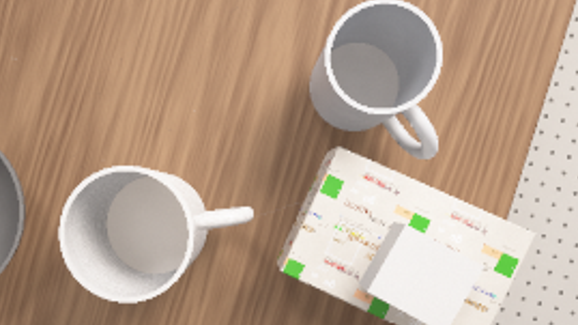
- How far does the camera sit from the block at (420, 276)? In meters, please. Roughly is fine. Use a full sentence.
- The estimated depth of the block at (420, 276) from the camera is 0.32 m.
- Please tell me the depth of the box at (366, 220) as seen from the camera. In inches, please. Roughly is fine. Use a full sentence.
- From the lens, the box at (366, 220) is about 14 in away.
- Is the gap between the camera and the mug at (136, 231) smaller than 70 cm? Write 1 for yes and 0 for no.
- 1
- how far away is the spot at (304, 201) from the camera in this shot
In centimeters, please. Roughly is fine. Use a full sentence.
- In camera coordinates, the spot at (304, 201) has a depth of 40 cm.
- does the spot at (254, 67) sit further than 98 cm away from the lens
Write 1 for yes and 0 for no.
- 0
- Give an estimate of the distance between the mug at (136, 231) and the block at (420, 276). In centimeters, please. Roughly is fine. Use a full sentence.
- A straight line from the mug at (136, 231) to the block at (420, 276) would be 21 cm long.
